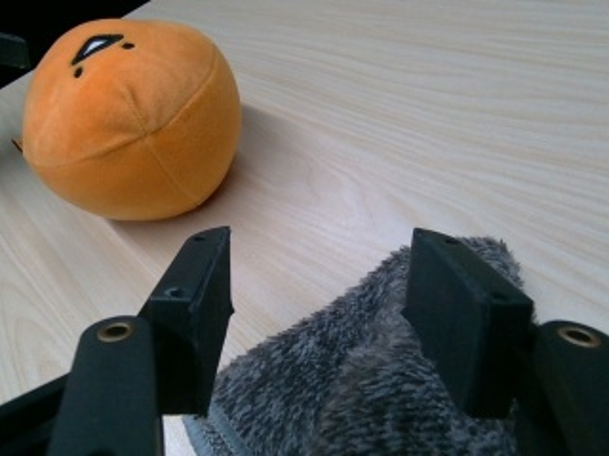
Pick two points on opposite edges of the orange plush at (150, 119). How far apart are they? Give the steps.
Actual span ≈ 11.1 cm
Edges: (23, 119), (240, 119)
Span in the image = 240 - 23 = 217 px
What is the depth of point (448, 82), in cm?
27.6
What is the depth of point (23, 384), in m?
0.207
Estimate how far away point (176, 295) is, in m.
0.073
